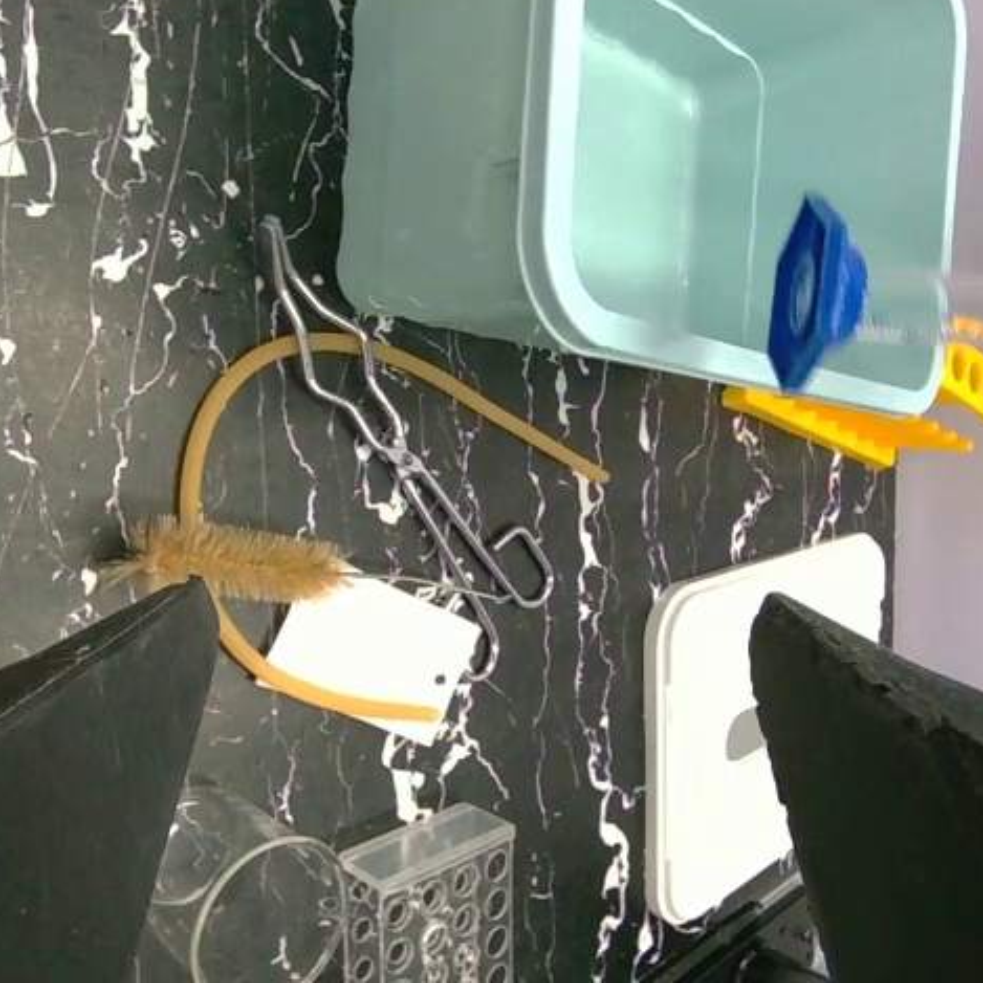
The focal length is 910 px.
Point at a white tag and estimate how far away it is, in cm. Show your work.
Position in the image: (378, 646)
Edges: (353, 694), (398, 590)
Size in the image = √((398 - 353)² + (694 - 590)²) = 113 px
Physical size ≈ 4.8 cm
Depth = focal length · physical size / size in the image = 910 · 4.8 / 113 = 38.7 cm
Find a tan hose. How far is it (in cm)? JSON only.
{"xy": [279, 348], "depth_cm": 35.5}
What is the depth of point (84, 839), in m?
0.10
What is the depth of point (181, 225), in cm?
32.9
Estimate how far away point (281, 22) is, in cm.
35.1
